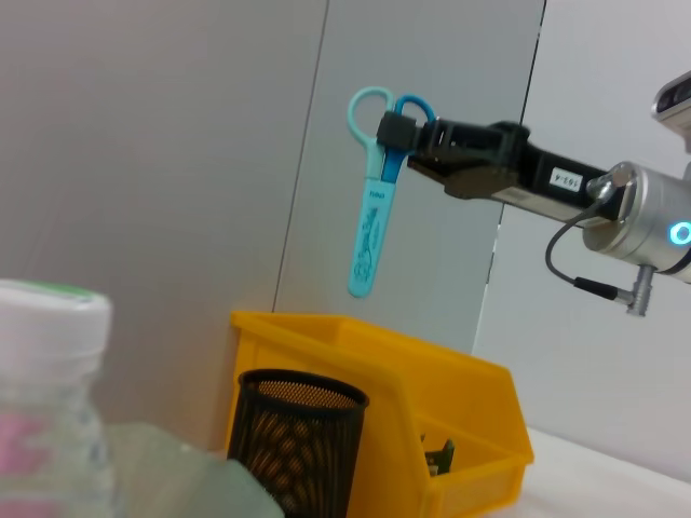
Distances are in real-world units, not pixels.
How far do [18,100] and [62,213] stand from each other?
72 mm

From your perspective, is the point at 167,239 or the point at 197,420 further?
the point at 197,420

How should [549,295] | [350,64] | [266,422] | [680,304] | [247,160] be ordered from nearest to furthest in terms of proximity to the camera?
[266,422] < [247,160] < [350,64] < [680,304] < [549,295]

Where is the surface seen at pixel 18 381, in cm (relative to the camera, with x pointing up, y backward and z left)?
(-2.7, -14.7, 7.0)

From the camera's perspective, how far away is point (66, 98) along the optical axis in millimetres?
409

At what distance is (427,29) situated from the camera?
2.230ft

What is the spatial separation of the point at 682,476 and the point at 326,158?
0.548 meters

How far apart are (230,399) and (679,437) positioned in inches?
20.74

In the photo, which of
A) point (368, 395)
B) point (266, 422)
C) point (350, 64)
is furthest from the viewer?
point (350, 64)

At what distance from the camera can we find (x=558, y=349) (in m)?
0.840

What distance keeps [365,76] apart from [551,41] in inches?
14.39

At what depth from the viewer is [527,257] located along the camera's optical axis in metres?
0.868

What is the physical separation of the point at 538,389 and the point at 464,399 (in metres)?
0.352

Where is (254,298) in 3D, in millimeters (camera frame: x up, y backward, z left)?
(-32, -563, 72)

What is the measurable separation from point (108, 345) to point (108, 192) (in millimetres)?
108

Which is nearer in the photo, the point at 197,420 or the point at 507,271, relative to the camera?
the point at 197,420

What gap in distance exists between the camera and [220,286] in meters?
0.532

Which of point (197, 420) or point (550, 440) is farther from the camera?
point (550, 440)

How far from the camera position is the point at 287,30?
537mm

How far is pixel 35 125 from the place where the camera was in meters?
0.398

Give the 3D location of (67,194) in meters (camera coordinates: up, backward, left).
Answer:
(0.042, -0.421, 0.172)

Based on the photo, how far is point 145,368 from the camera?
491 millimetres

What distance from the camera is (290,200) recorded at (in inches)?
22.65
